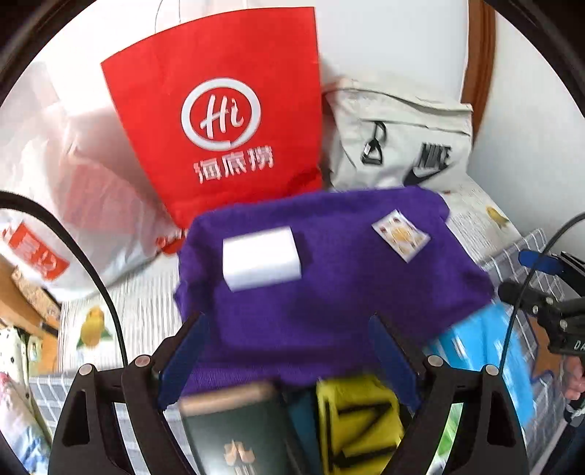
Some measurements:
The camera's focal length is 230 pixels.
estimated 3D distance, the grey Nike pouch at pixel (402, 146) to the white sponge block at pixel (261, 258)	24.9 centimeters.
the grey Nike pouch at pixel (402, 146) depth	26.4 centimeters.
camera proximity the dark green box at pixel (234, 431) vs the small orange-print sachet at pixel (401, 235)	The dark green box.
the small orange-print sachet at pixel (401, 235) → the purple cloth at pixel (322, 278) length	13.1 centimeters.
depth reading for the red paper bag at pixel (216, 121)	20.0 centimeters.
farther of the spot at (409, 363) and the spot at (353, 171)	The spot at (353, 171).
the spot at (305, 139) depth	24.3 centimeters.
